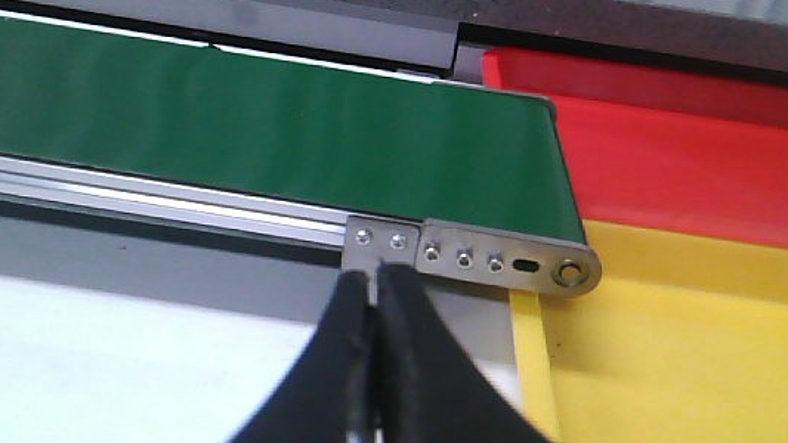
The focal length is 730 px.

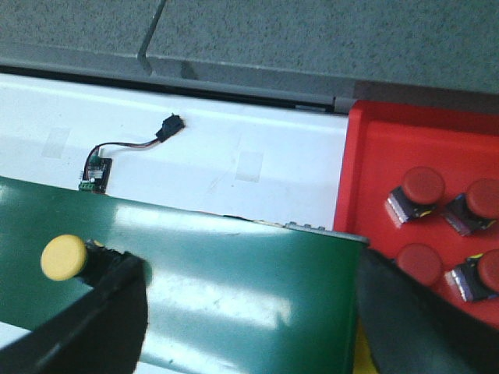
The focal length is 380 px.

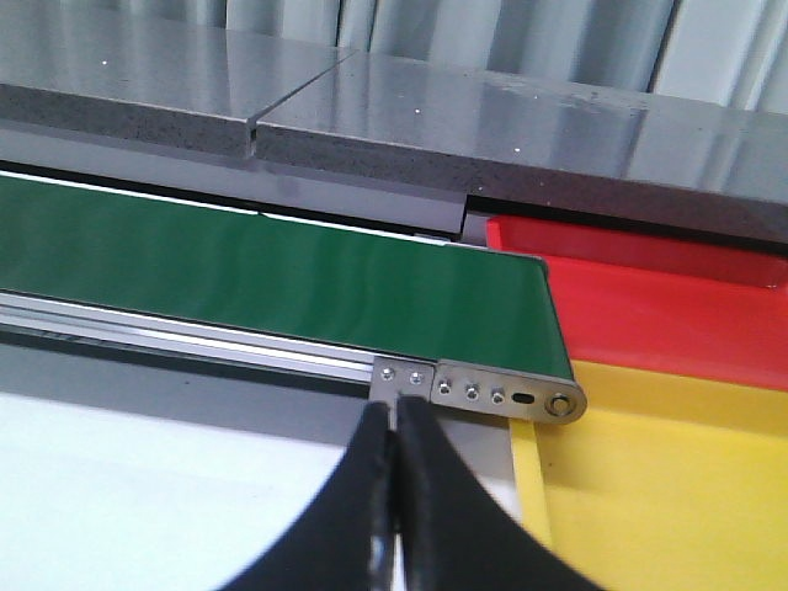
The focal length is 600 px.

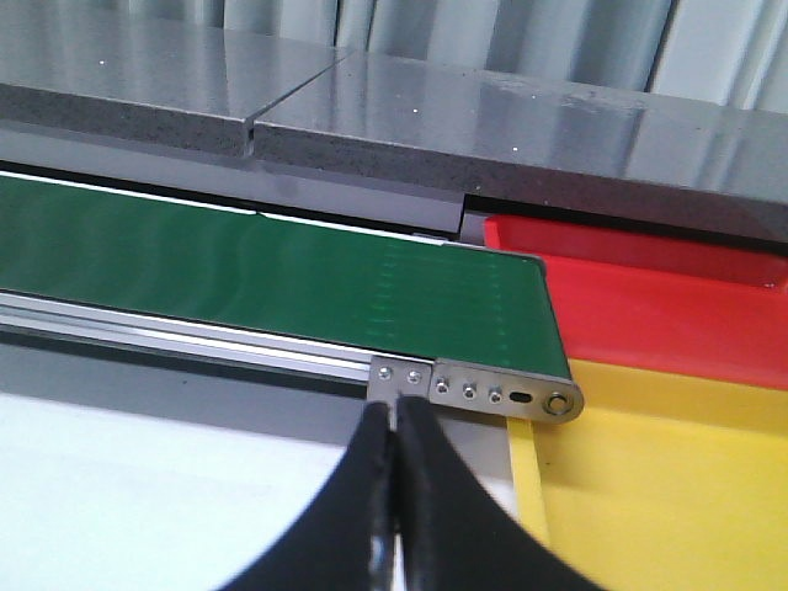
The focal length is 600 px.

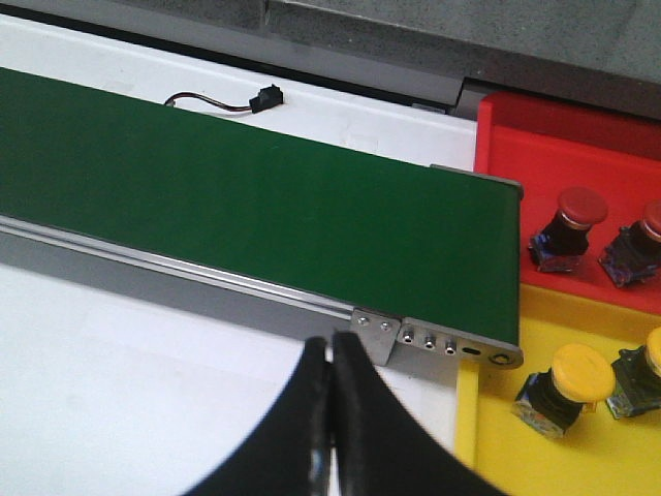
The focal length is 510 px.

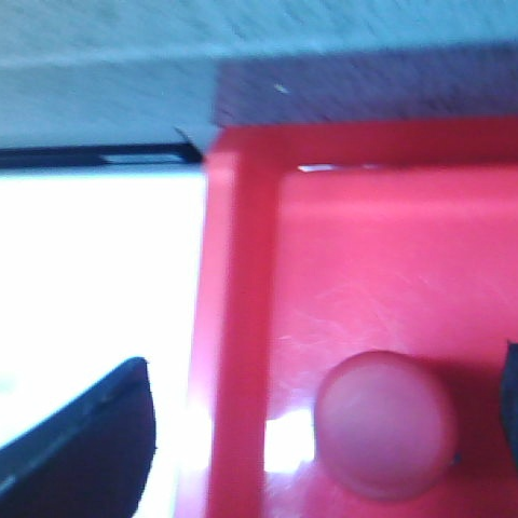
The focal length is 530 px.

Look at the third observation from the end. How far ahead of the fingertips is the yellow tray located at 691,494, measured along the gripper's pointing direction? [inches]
7 inches.
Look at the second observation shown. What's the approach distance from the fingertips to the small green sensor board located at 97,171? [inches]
15 inches.
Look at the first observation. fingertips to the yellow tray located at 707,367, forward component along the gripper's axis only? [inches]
8 inches.
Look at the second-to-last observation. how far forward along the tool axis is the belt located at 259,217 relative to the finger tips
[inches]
10 inches.
